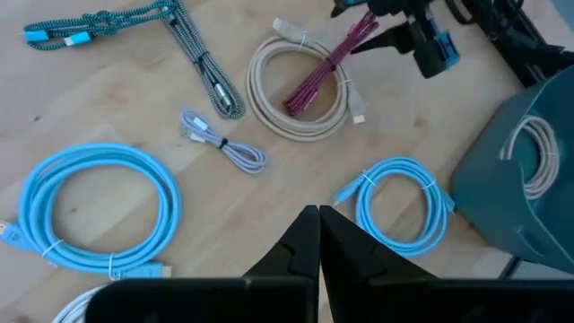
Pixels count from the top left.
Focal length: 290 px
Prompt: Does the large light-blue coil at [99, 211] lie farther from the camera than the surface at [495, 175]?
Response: no

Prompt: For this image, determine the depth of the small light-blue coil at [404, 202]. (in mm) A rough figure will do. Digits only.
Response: 404

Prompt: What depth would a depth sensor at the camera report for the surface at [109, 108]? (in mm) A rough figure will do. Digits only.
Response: 314

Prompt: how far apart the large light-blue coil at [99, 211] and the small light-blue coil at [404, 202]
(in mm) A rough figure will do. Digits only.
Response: 373

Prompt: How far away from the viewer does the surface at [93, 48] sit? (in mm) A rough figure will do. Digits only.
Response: 317

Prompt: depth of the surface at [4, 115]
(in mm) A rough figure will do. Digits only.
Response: 287

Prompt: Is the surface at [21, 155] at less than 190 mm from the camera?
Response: no

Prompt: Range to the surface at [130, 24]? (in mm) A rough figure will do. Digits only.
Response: 317

